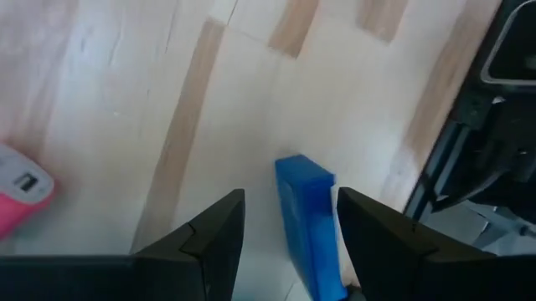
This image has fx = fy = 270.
Knock the pink cube-like charger at (21, 194) into the blue oblong block at (306, 221): which way does the blue oblong block at (306, 221) go on camera, right or left?
Right
Is it true that the pink cube-like charger at (21, 194) is anywhere but the right half of the image?
Yes
